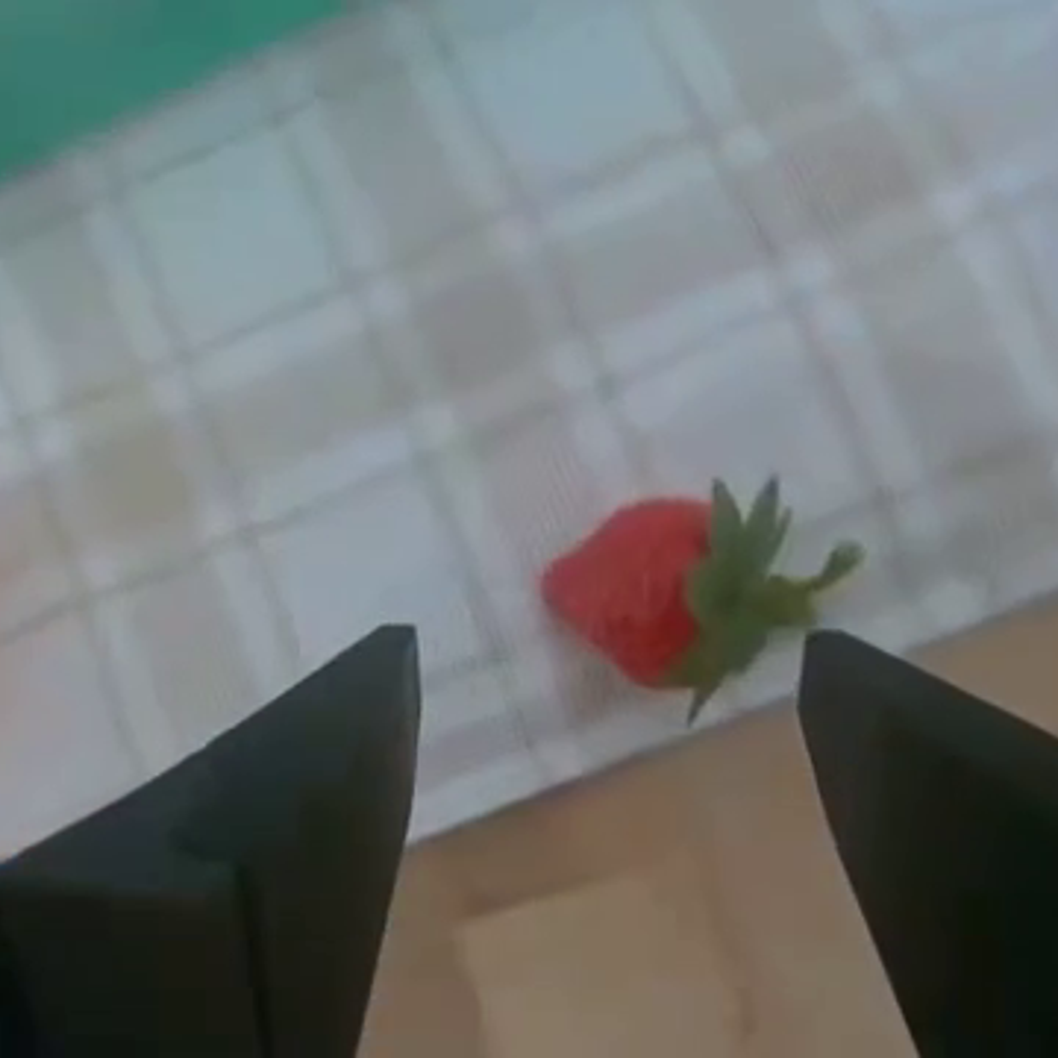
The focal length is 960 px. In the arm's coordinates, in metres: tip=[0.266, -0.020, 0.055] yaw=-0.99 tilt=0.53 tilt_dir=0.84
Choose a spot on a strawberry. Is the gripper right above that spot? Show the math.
Strawberry: at (680, 589)
Spot straight below the gripper: (638, 683)
Offset right in the picture ≈ 0.008 m
Offset up in the picture ≈ 0.015 m
Picture right, in the arm's axes = (cos(yaw), sin(yaw)) = (cos(-0.99), sin(-0.99)) = (0.549, -0.836)
Picture up, in the arm's axes = (-sin(yaw), cos(yaw)) = (0.836, 0.549)
Move = offset right × picture right + offset up × picture up = 0.008 × (0.549, -0.836) + 0.015 × (0.836, 0.549) = (0.017, 0.002) m
New position = tip + move = (0.266, -0.020) + (0.017, 0.002) = (0.283, -0.018) m
Distance to move = √(0.017² + 0.002²) = 0.017 m
Lined up (within 0.02 m)? 0.017 < 0.02, so yes
